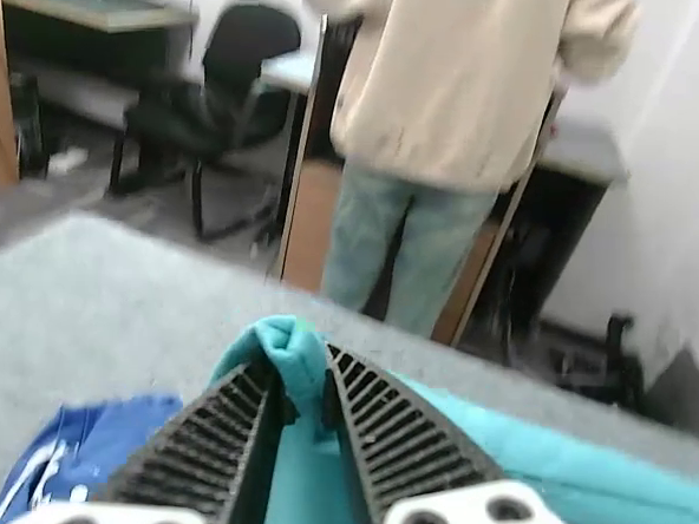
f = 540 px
1. The blue shirt at (x=83, y=451) and the spot at pixel (x=463, y=305): which one is nearer to the camera?
The blue shirt at (x=83, y=451)
2. distance from the spot at pixel (x=488, y=249) to the blue shirt at (x=83, y=451)? Roughly is fine. Don't use digits.
One hundred fourteen centimetres
3. How far into the scene is the spot at pixel (x=61, y=381), counting from the camera? Roughly is fine. Don't use digits.
Forty-eight centimetres
4. Pick the farther one: the spot at pixel (x=488, y=249) or the spot at pixel (x=507, y=345).
The spot at pixel (x=507, y=345)
5. what depth is the spot at pixel (x=282, y=98) at
Roughly is fine. Don't use digits.
One hundred eighty-eight centimetres
6. I wonder if the spot at pixel (x=96, y=143) is further away from the camera than the spot at pixel (x=402, y=263). Write 1 for yes and 0 for no.
1
